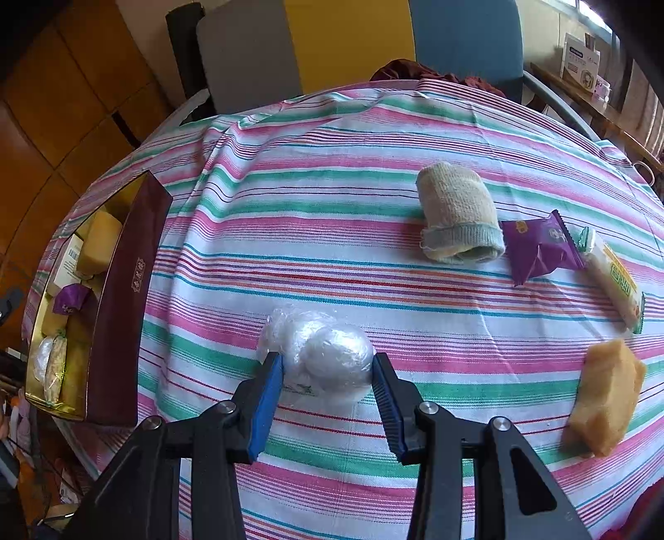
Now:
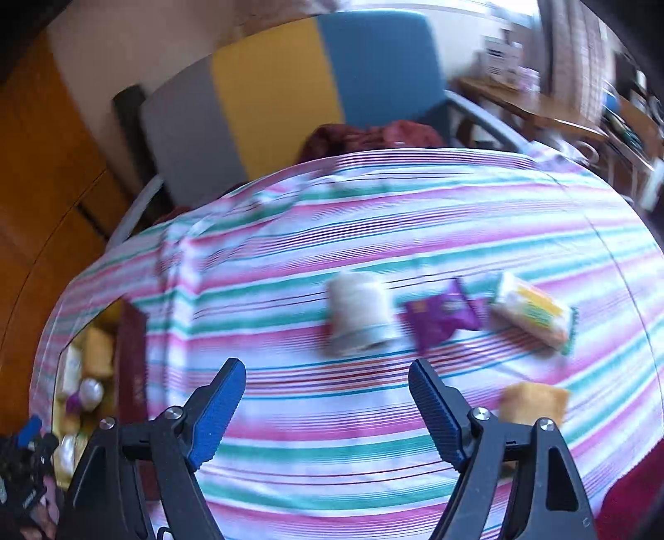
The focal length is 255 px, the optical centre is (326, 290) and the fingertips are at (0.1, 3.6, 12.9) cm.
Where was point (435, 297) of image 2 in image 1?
[539, 220]
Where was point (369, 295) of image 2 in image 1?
[477, 190]
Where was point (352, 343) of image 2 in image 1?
[454, 239]
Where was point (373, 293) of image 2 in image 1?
[481, 190]
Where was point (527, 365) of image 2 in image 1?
[606, 331]
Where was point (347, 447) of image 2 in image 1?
[424, 385]
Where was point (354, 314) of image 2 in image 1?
[458, 205]
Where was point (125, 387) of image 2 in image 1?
[123, 275]
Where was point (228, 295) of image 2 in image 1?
[282, 177]
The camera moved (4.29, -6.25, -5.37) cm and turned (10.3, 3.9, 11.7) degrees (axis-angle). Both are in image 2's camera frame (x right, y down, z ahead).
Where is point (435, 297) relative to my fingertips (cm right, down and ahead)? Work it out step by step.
Same point in image 1: (539, 220)
Lens distortion: too large to triangulate
Estimated depth ≈ 20.7 cm
Right of the camera ≈ 9.5 cm
Down from the camera ≈ 0.6 cm
From the fingertips = (right, down, depth) - fingertips = (9.5, 0.6, 20.7) - (0.1, 3.6, 12.9) = (9.4, -3.0, 7.8) cm
Would closing now pinch that exact spot? no
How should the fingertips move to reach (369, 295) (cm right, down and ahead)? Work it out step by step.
Same point in image 1: (477, 190)
Lens distortion: too large to triangulate
Estimated depth ≈ 21.1 cm
Right of the camera = (x - centre x) × depth / focal length = (369 - 326) × 21.1 / 255 = 3.6 cm
Down from the camera = (y - centre y) × depth / focal length = (295 - 290) × 21.1 / 255 = 0.4 cm
From the fingertips = (right, down, depth) - fingertips = (3.6, 0.4, 21.1) - (0.1, 3.6, 12.9) = (3.5, -3.2, 8.2) cm
Would closing now pinch that exact spot? no
